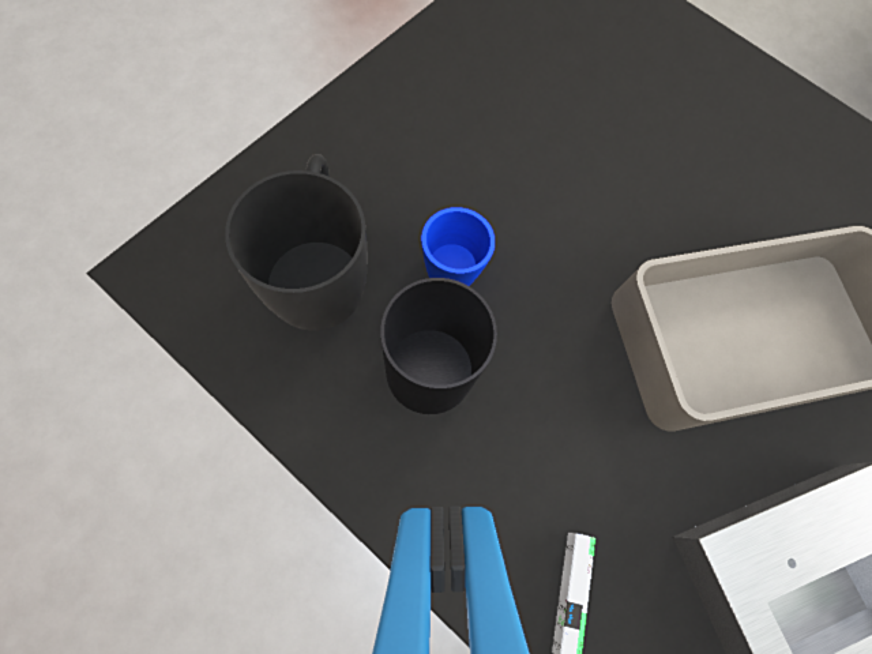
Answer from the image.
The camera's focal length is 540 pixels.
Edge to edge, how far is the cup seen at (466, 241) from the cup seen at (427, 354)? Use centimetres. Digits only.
2.8
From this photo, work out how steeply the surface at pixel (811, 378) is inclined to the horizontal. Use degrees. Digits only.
0
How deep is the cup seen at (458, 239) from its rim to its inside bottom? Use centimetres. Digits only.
4.2
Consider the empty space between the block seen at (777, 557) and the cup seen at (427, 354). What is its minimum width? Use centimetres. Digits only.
17.2
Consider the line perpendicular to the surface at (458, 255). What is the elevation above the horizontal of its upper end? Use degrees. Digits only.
89
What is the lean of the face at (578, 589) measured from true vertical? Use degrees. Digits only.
89
